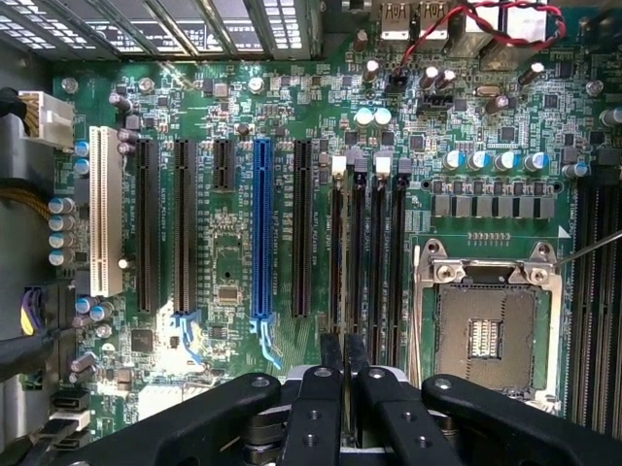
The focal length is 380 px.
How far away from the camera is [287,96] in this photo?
19.7 cm

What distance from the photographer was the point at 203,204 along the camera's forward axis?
20.1 centimetres

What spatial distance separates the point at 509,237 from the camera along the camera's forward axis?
0.20 m

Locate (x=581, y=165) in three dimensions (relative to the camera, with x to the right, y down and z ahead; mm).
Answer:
(133, -35, 186)

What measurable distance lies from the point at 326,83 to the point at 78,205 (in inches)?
5.74

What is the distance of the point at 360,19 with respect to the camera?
184mm

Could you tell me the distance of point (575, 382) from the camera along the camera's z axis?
0.642 ft

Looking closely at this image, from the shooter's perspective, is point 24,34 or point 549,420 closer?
point 549,420

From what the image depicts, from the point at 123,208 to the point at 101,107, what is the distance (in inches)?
2.15

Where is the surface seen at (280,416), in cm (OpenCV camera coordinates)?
(-0.8, 4.7, 9.9)

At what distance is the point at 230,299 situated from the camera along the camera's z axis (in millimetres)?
203

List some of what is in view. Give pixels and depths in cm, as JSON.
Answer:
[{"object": "motherboard", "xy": [228, 282], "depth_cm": 20.3}, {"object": "square CPU socket", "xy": [485, 335], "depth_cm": 19.7}]

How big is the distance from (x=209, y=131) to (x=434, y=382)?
0.16 metres

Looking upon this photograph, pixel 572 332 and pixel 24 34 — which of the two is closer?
pixel 24 34

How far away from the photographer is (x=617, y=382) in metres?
0.20

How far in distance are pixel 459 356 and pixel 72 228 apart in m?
0.21

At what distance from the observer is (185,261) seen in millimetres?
192
